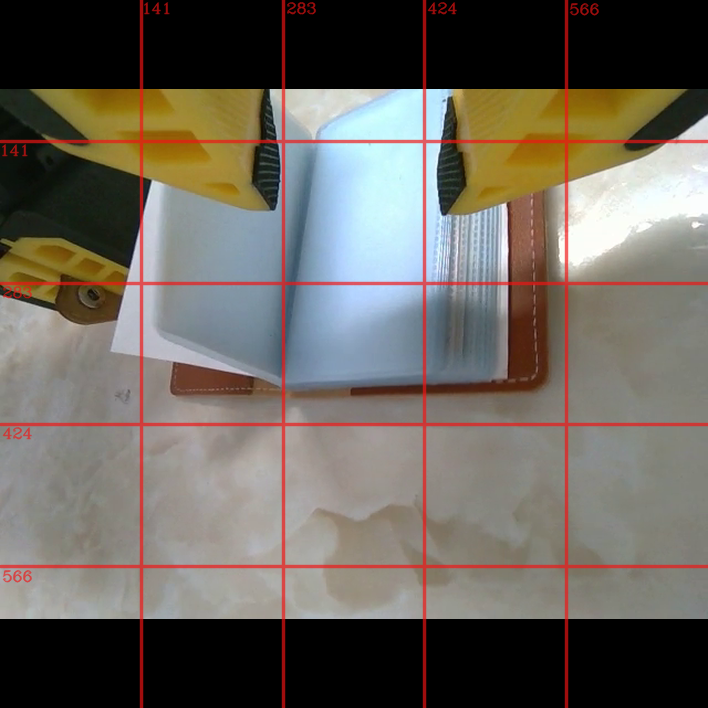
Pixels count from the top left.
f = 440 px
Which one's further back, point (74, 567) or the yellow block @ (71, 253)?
point (74, 567)

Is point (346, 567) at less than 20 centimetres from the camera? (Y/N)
Y

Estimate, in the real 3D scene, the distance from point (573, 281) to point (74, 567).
24.4 centimetres

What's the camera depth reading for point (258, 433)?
15.9 centimetres

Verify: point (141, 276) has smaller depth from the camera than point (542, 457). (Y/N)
N

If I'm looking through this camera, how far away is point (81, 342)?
26.1 centimetres

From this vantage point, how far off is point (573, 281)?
11.0 centimetres

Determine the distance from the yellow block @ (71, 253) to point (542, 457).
16.7 centimetres

